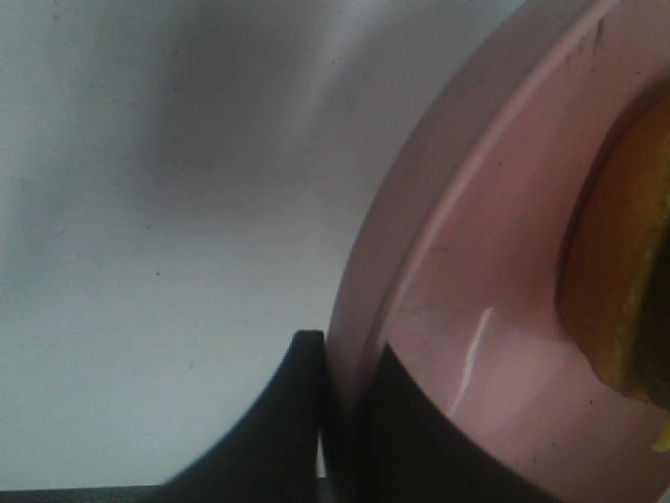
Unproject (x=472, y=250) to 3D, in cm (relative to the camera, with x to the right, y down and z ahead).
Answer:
(3.0, 0.4, 11.5)

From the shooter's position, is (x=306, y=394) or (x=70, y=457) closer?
(x=306, y=394)

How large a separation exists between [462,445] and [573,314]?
0.075m

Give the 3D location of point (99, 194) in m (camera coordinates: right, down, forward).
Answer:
(-0.077, -0.012, 0.173)

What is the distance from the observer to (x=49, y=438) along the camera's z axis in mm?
192

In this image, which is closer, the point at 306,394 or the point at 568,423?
the point at 306,394

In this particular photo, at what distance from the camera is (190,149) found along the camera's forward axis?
0.598 feet

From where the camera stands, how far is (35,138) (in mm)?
158

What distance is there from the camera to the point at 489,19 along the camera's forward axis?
0.229 m

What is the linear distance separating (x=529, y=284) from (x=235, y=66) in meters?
0.120

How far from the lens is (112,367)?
19.4 cm

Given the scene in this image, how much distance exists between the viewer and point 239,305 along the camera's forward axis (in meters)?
0.212

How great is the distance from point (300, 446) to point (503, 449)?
8.9 centimetres

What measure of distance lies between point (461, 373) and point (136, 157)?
4.82 inches

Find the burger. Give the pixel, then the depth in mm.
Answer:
(621, 262), 121 mm

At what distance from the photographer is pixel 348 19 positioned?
7.71 inches

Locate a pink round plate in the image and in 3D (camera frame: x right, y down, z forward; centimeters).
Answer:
(471, 284), at (3.1, 1.2, 11.9)

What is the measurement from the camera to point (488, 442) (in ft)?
0.452

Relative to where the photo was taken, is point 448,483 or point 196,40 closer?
point 448,483
